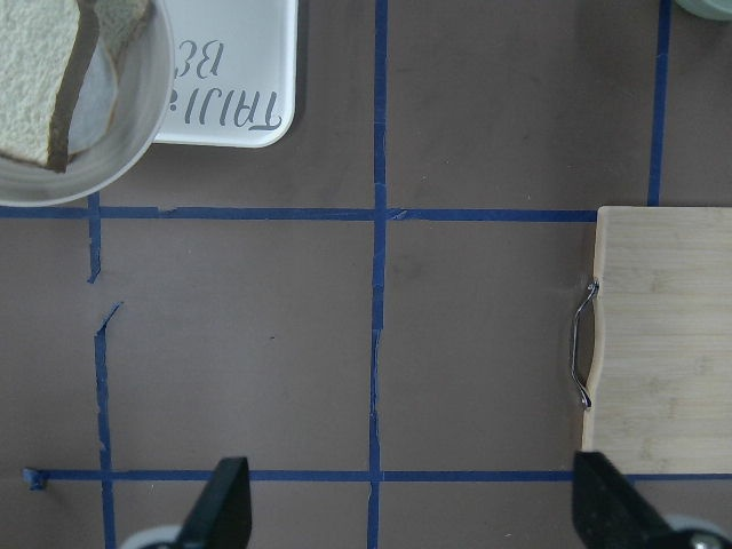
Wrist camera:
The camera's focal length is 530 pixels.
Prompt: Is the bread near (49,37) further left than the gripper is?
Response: Yes.

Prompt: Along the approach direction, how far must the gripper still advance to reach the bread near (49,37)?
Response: 13.1 cm.

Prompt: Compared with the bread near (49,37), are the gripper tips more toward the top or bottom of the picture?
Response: Bottom.

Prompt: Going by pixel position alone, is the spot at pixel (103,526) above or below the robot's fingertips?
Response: Below.

